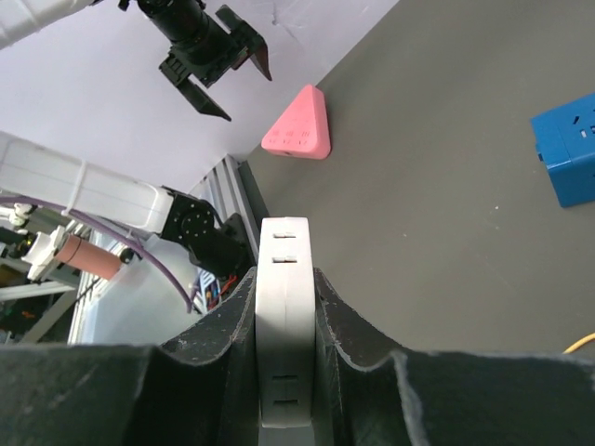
[request] Range to pixel column 183, row 56? Answer in m. Format: JSON
[reply] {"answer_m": 0.494}
[request] What margin of depth does pixel column 93, row 250 have over pixel column 380, row 179? Answer in m. Format: JSON
[reply] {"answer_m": 0.394}
[request] Is pixel column 250, row 238 more in the foreground than pixel column 221, row 205? Format: JSON
[reply] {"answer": true}
[request] How much deeper does pixel column 71, row 315 sit in the image than pixel column 515, row 36? Answer in m. Format: JSON
[reply] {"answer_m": 2.412}
[request] Now find how far pixel column 93, row 250 is from pixel column 71, row 315. Answer in m. Format: JSON
[reply] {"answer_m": 2.458}
